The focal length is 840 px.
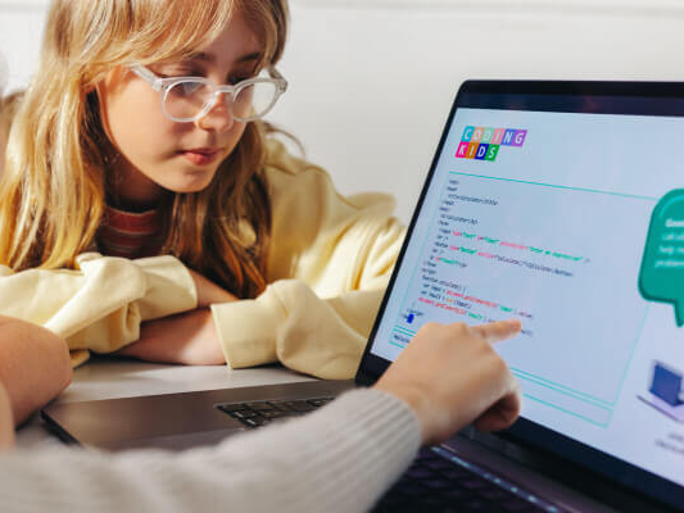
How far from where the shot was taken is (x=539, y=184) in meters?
0.61

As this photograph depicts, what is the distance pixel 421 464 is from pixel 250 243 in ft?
1.89

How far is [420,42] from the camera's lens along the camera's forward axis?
142 centimetres

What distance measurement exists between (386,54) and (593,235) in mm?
926

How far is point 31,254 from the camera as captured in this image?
0.96m

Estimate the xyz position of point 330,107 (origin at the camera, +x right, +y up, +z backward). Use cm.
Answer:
(-2, 25, -143)

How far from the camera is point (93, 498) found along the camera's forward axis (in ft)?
1.08

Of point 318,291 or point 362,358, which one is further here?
point 318,291

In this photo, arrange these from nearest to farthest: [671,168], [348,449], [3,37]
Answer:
[348,449]
[671,168]
[3,37]

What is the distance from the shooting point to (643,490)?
471 mm

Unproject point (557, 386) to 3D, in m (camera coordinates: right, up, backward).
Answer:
(0.14, -0.08, -0.54)

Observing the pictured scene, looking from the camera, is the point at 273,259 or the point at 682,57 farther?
the point at 682,57

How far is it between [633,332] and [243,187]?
0.67m

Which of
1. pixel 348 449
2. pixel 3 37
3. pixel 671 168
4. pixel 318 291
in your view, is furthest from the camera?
pixel 3 37

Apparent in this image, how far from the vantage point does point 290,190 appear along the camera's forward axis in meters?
1.11

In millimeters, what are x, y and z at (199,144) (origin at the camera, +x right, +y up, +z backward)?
(-157, 124, -926)

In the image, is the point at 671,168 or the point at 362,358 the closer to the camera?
the point at 671,168

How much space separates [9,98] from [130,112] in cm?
30

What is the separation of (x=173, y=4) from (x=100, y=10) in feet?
0.30

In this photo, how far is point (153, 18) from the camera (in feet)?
2.88

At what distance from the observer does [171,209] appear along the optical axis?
1.08 m

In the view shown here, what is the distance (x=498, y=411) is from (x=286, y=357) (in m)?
0.30

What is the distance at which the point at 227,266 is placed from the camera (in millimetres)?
1042
